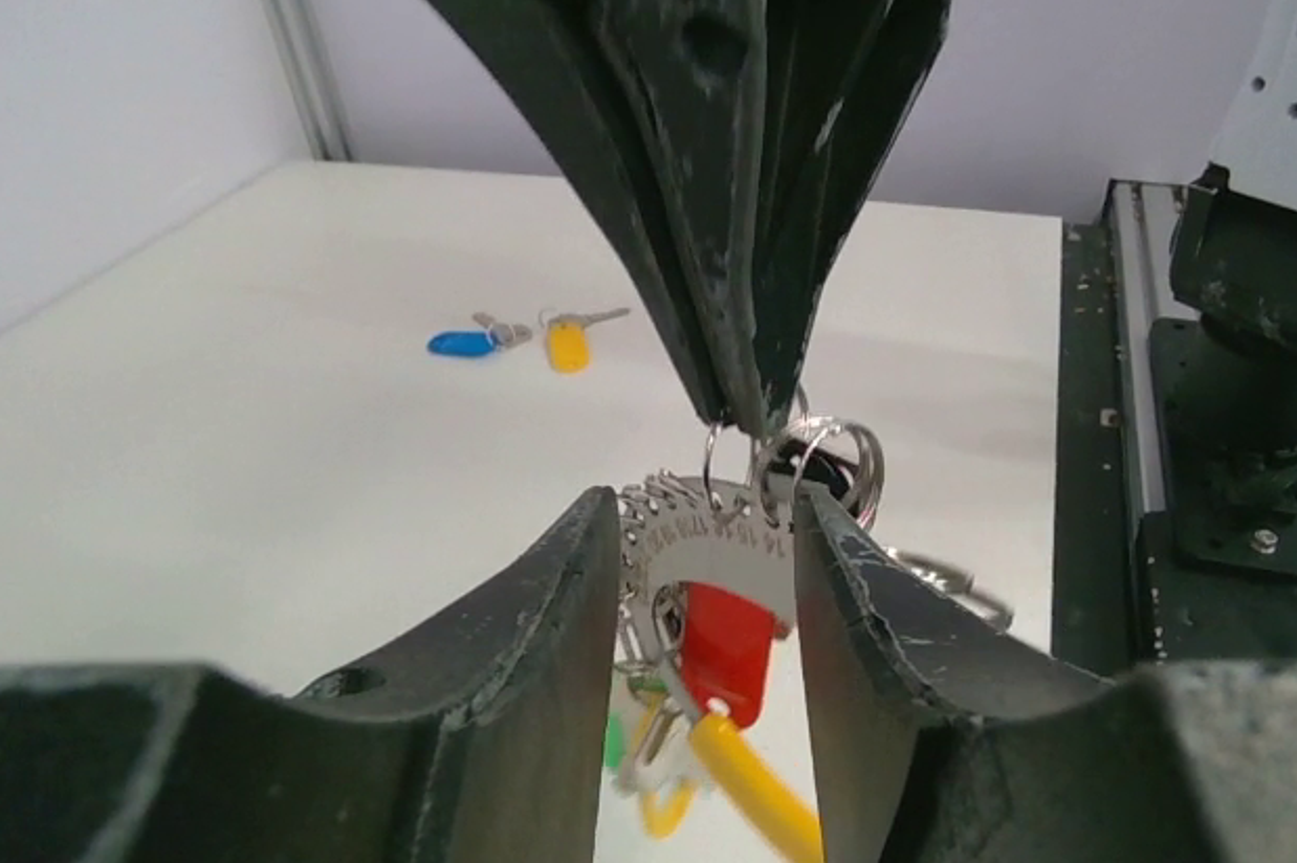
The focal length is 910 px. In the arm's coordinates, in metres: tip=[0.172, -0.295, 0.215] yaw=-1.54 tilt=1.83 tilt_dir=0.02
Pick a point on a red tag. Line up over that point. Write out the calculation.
Red tag: pixel (726, 644)
Spot straight below the gripper: (704, 509)
Error right in the picture ≈ 0.001 m
Error up in the picture ≈ 0.018 m, ignoring height (the point only appears below the landing spot because of the viewpoint)
Picture right, in the arm's axes = (cos(yaw), sin(yaw)) = (cos(-1.54), sin(-1.54)) = (0.031, -1.000)
Picture up, in the arm's axes = (-sin(yaw), cos(yaw)) = (1.000, 0.031)
Move = error right × picture right + error up × picture up = 0.001 × (0.031, -1.000) + 0.018 × (1.000, 0.031) = (0.018, 0.000) m
New position = tip + move = (0.172, -0.295) + (0.018, 0.000) = (0.190, -0.295) m
Distance to move = √(0.018² + 0.000²) = 0.018 m
Lined up before moving (within 0.02 m)? 0.018 < 0.02, so yes
